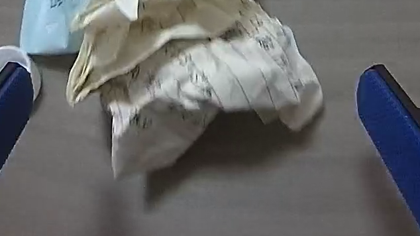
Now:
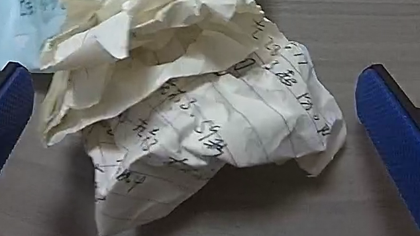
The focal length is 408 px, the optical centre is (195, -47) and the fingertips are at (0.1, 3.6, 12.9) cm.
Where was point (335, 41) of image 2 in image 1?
[317, 23]
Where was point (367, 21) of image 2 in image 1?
[345, 6]
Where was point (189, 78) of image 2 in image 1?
[186, 41]
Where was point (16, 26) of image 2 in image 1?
[47, 16]
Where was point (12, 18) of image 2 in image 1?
[43, 10]
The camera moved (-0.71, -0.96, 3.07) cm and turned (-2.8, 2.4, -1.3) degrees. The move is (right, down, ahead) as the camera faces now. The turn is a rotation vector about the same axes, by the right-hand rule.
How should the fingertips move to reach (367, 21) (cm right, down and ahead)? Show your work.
Match in image 1: (345, 6)
Lens distortion: too large to triangulate
Depth: about 14.3 cm
Right of the camera: about 6.5 cm
Down from the camera: about 2.6 cm
Offset = (right, down, depth) - fingertips = (6.5, 2.6, 14.3) - (0.1, 3.6, 12.9) = (6.4, -1.0, 1.4) cm
Would closing now pinch that exact spot? no
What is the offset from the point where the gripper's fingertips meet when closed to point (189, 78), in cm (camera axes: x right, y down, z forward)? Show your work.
Match in image 1: (186, 41)
Lens distortion: small
With the camera's turn undone = (186, 41) rotated by (2.8, -2.4, 1.3) degrees = (167, 20)
Parallax in y = 20 - 78 = -58 px
Pixels from centre = 20 - (-47) = 67 px
Depth = (focal length * move down - pixels from centre * move ahead) / parallax = (408 * (-0.96) - 67 * 3.07) / (-58) = (-391.68 - 205.69) / (-58) = -597.37 / (-58) = 10.3 cm
Right of the camera: about -0.2 cm
Down from the camera: about 3.3 cm
Offset = (right, down, depth) - fingertips = (-0.2, 3.3, 10.3) - (0.1, 3.6, 12.9) = (-0.3, -0.3, -2.6) cm
Would closing now pinch that exact spot? maybe
